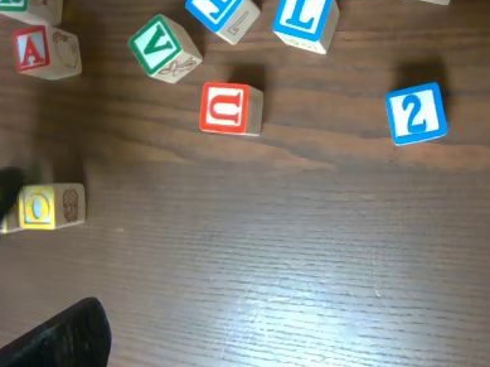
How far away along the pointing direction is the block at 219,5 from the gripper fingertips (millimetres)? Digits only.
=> 195
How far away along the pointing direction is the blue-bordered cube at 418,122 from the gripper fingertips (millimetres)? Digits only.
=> 144
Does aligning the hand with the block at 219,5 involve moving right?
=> no
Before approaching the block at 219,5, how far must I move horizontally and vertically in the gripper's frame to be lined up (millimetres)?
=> 50 left, 59 up
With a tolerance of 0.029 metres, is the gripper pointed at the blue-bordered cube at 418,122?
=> no
